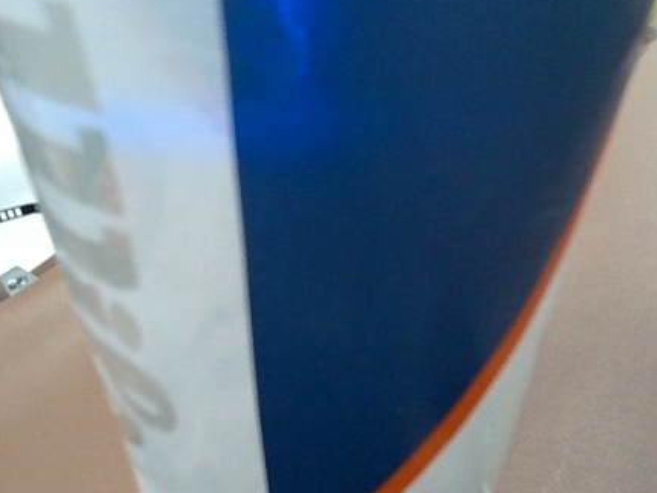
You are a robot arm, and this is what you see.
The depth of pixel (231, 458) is 7.5 centimetres.
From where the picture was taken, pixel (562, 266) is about 32.8 centimetres away.
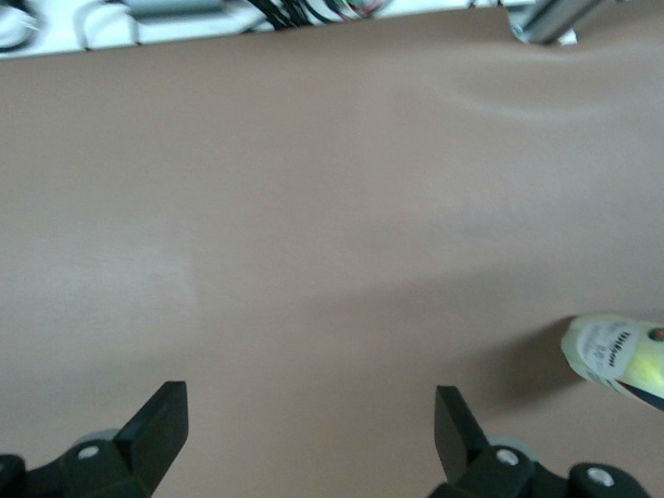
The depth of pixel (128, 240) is 43.4 centimetres.
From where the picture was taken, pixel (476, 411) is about 46.0 centimetres away.
